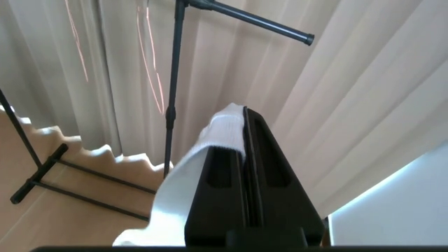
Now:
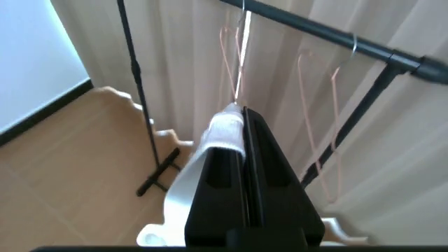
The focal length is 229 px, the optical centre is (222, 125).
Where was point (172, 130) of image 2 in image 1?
[55, 127]
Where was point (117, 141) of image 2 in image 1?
out of view
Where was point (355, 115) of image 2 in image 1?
[175, 49]
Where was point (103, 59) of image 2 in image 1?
out of view
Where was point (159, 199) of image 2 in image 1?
[46, 200]
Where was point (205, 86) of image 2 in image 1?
[74, 65]
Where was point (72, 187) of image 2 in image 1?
out of view
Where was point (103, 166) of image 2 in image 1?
out of view
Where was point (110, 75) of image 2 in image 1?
out of view
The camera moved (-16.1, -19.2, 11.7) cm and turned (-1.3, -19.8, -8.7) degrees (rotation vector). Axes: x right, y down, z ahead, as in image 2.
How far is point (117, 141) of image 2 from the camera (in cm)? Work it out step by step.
Same point in image 1: out of view, so can't triangulate
Depth by eye ≈ 165.2 cm
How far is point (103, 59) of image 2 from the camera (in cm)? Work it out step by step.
Same point in image 1: out of view, so can't triangulate
Depth by eye ≈ 159.6 cm
